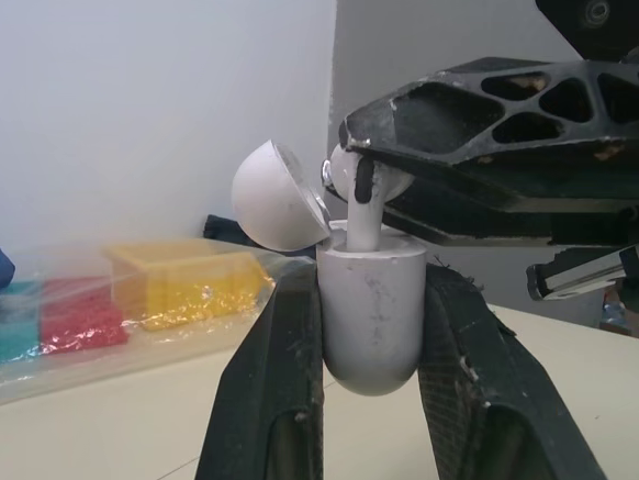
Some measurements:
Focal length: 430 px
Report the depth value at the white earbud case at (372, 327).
0.074 metres
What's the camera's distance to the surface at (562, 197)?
0.070 metres
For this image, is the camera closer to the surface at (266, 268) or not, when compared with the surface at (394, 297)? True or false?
false
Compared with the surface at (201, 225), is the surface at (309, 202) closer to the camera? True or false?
true
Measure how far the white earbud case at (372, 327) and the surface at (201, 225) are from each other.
0.695 metres
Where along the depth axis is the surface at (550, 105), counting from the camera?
0.069 metres
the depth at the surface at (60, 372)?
0.358 metres
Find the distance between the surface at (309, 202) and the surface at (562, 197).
0.043 metres
